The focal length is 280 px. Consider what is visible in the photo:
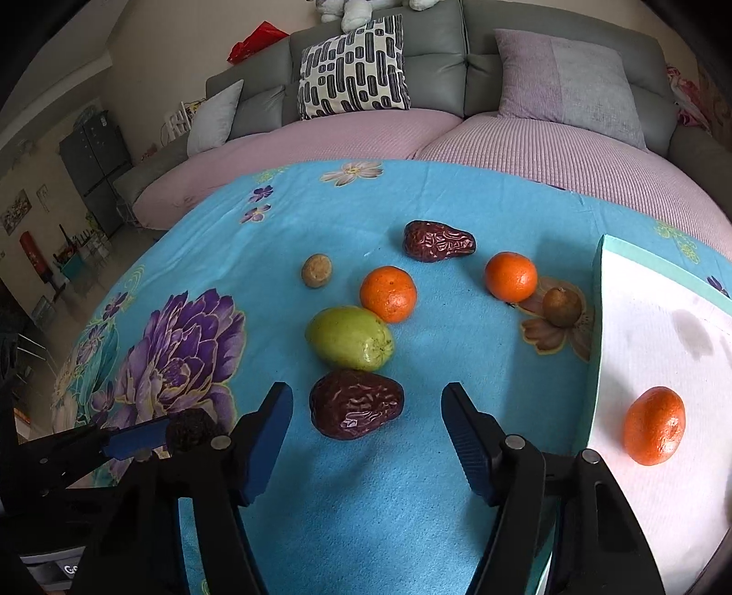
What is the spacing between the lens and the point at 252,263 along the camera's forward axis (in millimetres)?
253

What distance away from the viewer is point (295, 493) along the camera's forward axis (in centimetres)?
11.7

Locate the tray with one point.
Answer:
[649, 330]

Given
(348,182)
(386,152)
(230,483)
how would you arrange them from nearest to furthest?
1. (230,483)
2. (348,182)
3. (386,152)

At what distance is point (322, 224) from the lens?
0.891 feet

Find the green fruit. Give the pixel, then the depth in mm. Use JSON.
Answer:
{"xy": [350, 338], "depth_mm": 142}

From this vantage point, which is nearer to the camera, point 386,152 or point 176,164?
point 386,152

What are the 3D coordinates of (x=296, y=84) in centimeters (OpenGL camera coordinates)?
(-29.6, 100.0, -88.7)

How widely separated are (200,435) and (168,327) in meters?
0.146

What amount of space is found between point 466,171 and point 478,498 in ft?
1.075

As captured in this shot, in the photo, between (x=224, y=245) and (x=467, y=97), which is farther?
(x=467, y=97)

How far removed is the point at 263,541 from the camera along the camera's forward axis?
99 millimetres

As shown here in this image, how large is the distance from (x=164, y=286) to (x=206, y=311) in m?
0.105

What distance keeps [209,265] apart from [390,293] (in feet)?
0.708

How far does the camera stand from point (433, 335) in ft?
0.539

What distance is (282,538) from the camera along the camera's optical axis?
0.100 meters

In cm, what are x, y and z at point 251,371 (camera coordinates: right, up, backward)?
(-7.4, -3.7, -17.0)

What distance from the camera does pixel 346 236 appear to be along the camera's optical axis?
24.9cm

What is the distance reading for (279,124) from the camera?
1.014m
